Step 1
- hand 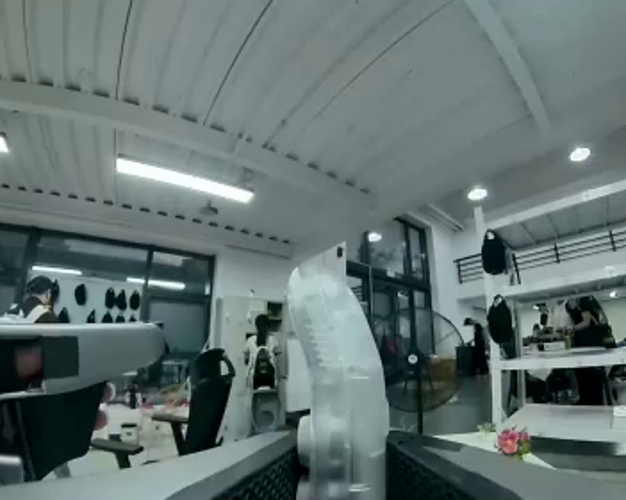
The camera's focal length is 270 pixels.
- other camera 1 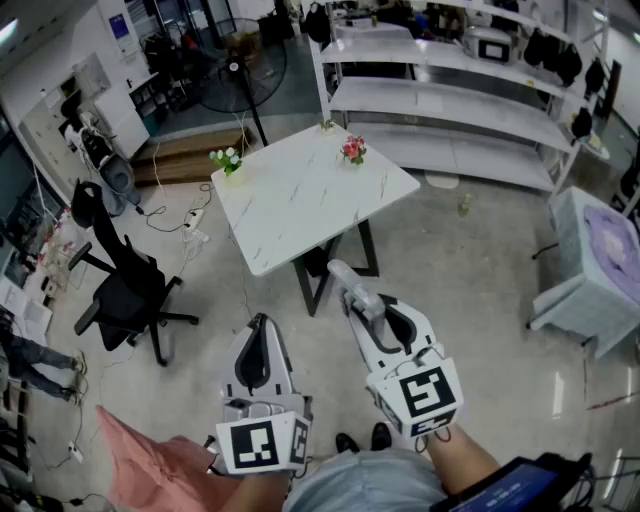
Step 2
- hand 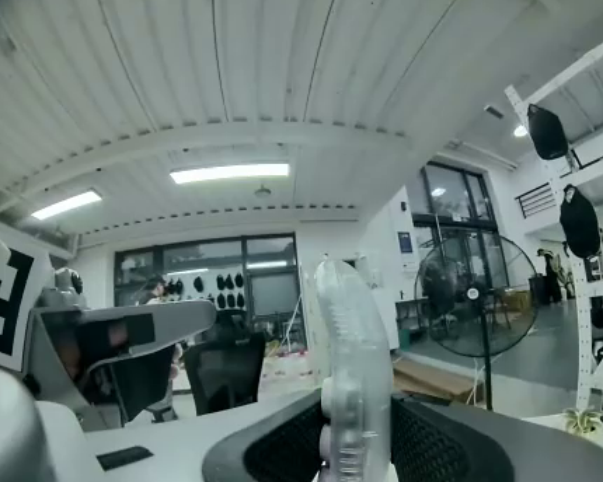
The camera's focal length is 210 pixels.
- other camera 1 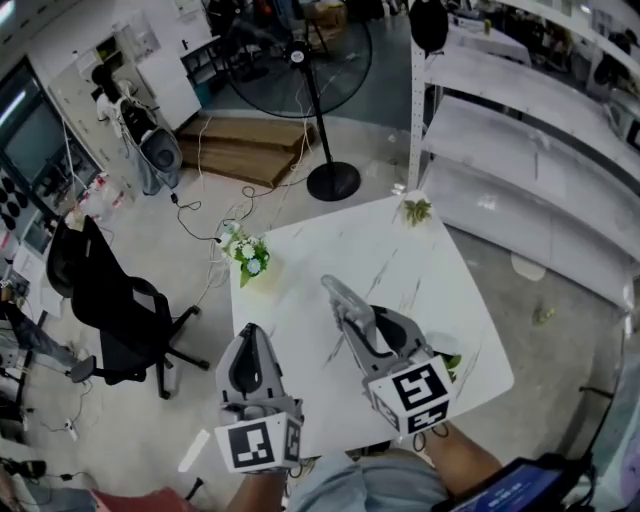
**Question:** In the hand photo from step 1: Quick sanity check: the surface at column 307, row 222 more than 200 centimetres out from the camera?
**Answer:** yes

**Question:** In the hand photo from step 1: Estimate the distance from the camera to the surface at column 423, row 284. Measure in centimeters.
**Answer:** It's about 690 centimetres away.

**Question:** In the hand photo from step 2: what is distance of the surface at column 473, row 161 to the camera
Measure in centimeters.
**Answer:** I'd say 495 centimetres.

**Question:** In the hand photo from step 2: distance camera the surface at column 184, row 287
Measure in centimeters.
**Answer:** Estimated at 371 centimetres.

